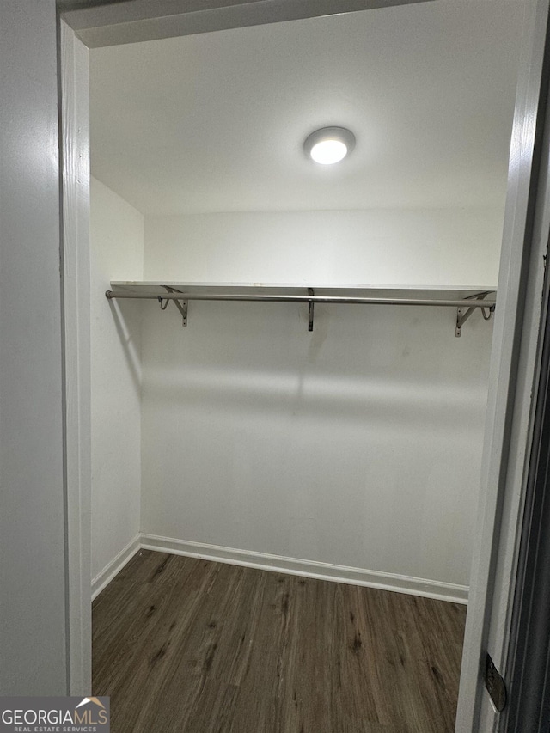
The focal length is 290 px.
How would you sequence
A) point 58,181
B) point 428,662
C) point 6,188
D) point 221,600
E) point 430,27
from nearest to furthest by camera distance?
point 6,188 < point 58,181 < point 430,27 < point 428,662 < point 221,600

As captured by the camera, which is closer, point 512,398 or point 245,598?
point 512,398

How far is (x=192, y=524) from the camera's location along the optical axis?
2.06m

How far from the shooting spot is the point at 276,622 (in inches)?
62.4

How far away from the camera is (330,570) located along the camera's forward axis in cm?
191

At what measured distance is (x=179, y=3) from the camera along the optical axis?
1.71 ft

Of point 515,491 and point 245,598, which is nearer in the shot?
point 515,491

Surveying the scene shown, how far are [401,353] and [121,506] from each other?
2.05 m

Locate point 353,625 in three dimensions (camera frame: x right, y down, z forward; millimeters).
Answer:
(425, 1399, 1590)

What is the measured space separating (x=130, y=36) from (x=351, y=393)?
66.3 inches

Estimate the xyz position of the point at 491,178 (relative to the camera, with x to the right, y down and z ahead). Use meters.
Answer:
(1.02, -0.89, 1.39)

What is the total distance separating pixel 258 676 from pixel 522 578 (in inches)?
58.4

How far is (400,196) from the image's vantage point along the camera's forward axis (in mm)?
1598

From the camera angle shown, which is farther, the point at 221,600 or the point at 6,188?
the point at 221,600

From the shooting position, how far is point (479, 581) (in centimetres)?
51

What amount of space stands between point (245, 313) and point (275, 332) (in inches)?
9.0

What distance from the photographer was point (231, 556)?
202 centimetres

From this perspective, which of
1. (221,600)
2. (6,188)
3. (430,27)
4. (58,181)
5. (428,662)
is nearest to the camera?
(6,188)

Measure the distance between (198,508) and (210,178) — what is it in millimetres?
2035

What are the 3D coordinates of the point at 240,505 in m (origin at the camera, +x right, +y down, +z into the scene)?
(-0.24, 0.95, 2.00)

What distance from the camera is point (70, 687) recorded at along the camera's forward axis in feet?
2.06

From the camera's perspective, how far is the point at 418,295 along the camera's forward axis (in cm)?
154

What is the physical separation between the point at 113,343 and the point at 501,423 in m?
1.88
